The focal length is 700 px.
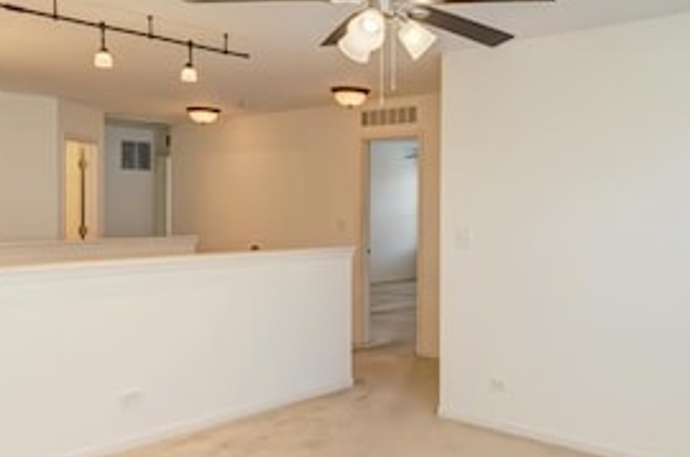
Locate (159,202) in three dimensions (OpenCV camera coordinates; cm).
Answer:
(-228, -36, 1006)

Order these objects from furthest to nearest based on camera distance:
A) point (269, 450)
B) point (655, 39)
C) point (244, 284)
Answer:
point (244, 284)
point (269, 450)
point (655, 39)

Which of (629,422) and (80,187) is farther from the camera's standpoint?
(80,187)

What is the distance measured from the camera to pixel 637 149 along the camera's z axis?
3.68 meters

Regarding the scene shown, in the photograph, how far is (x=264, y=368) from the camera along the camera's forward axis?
17.3 feet

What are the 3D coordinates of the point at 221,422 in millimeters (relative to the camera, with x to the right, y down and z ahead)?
(-746, 1284, 5017)

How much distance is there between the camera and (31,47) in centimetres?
539

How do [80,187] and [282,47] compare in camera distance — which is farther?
[80,187]

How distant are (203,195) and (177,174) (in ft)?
2.28

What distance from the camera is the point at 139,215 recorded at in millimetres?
10030

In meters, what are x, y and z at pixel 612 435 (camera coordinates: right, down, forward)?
(1.57, 1.22, 3.88)

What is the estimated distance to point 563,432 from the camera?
4146 millimetres

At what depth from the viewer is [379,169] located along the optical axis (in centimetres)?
1107

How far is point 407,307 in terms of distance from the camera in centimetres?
947

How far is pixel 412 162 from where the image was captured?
11.6m

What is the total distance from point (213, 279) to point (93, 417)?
3.49 feet

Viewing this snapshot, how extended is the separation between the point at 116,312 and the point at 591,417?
2.92 metres

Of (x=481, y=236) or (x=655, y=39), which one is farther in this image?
(x=481, y=236)

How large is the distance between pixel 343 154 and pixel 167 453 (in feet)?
12.0

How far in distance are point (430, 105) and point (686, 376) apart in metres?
3.62

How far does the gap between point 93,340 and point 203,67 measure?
7.65 feet

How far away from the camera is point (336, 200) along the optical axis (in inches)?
293

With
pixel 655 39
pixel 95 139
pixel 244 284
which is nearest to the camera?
pixel 655 39
